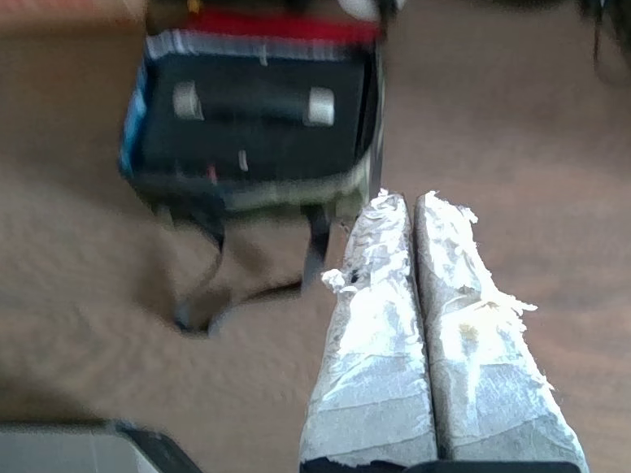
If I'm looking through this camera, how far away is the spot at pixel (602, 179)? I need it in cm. about 70.4 cm
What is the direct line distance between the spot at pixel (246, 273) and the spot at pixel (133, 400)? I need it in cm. about 21.6 cm
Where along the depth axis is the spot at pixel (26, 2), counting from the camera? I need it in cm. about 85.1 cm
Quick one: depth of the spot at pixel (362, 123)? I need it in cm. about 62.5 cm
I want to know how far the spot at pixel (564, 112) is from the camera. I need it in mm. about 745 mm
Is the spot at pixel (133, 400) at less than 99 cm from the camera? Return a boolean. true
